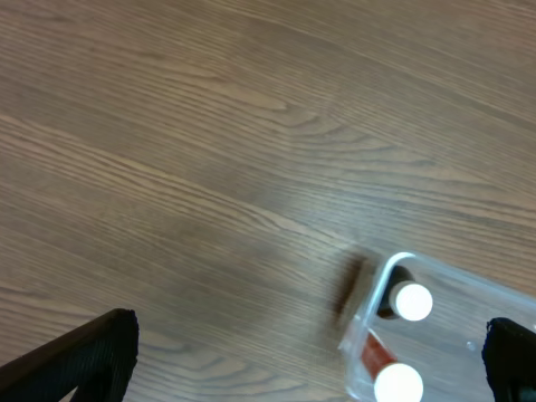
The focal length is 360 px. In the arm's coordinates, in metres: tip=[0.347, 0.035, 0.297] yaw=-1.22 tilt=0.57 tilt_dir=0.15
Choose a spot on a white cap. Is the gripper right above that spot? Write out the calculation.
White cap: pixel (399, 380)
Where the gripper would land: (272, 261)
Gap right in the image: about 0.089 m
Gap up in the image: about -0.079 m
Image right, in the arm's axes = (cos(yaw), sin(yaw)) = (cos(-1.22), sin(-1.22)) = (0.344, -0.939)
Image up, in the arm's axes = (-sin(yaw), cos(yaw)) = (0.939, 0.344)
Move = gap right * image right + gap up * image up = 0.089 * (0.344, -0.939) + (-0.079) * (0.939, 0.344) = (-0.044, -0.111) m
New position = tip + move = (0.347, 0.035) + (-0.044, -0.111) = (0.303, -0.076) m
Length of the move = sqrt((-0.044)^2 + (-0.111)^2) = 0.119 m
Lined up (within 0.02 m)? 0.119 >= 0.02, so no
